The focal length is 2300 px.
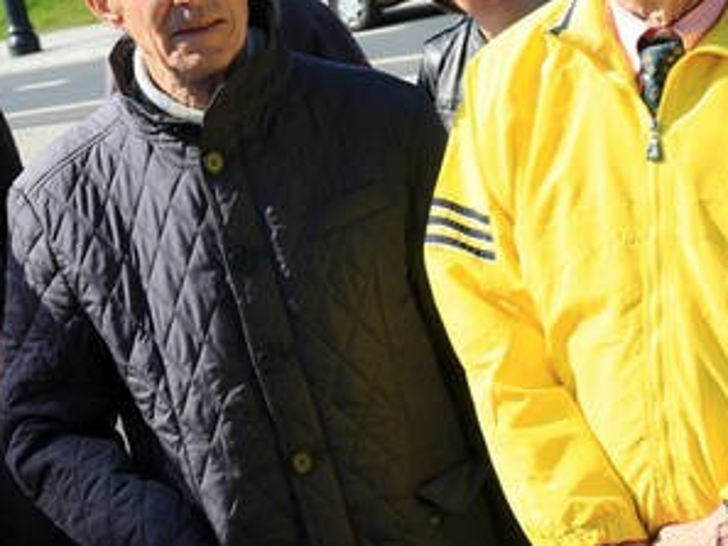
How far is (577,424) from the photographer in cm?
303

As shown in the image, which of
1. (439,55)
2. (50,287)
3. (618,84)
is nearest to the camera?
(618,84)

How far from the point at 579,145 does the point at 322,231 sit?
1.70 ft

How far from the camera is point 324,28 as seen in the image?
5.27m

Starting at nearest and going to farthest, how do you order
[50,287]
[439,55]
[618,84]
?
[618,84]
[50,287]
[439,55]

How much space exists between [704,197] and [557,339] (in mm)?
290

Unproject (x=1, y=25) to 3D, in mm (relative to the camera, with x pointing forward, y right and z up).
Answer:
(43281, -6875, 4705)

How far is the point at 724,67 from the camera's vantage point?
2.98 metres

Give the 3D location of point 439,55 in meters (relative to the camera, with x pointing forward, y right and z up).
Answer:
(5.26, 0.17, 0.50)

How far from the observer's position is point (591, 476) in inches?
117

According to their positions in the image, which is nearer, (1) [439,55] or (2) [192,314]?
(2) [192,314]

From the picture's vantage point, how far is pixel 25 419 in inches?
141

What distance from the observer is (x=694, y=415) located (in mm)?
2933

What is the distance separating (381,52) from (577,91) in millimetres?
19100

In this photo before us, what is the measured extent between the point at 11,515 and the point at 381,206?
105 inches

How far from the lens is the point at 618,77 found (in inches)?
119

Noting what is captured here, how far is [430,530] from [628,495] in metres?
0.48

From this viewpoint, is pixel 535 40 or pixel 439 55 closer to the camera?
pixel 535 40

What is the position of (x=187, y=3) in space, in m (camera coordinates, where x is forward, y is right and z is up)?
(3.41, -0.26, 0.40)

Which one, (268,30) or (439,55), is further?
(439,55)

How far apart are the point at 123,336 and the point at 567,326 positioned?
0.77 m

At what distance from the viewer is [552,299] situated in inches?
120

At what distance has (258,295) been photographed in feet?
11.1
